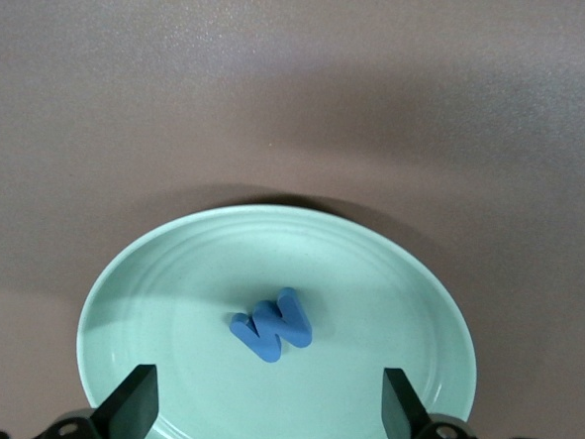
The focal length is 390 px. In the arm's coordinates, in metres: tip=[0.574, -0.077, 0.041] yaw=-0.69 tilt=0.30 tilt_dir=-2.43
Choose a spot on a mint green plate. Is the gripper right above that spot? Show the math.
Mint green plate: at (240, 415)
Spot straight below the gripper: (278, 335)
Error right in the image ≈ -0.027 m
Error up in the image ≈ -0.066 m
Image right, in the arm's axes = (cos(yaw), sin(yaw)) = (cos(-0.69), sin(-0.69)) = (0.771, -0.637)
Image up, in the arm's axes = (-sin(yaw), cos(yaw)) = (0.637, 0.771)
Move = error right × image right + error up × image up = -0.027 × (0.771, -0.637) + (-0.066) × (0.637, 0.771) = (-0.063, -0.034) m
Goal = tip + move = (0.574, -0.077) + (-0.063, -0.034) = (0.511, -0.111) m
Distance to move = √((-0.063)² + (-0.034)²) = 0.072 m
Lined up (within 0.02 m)? 0.072 ≥ 0.02, so no
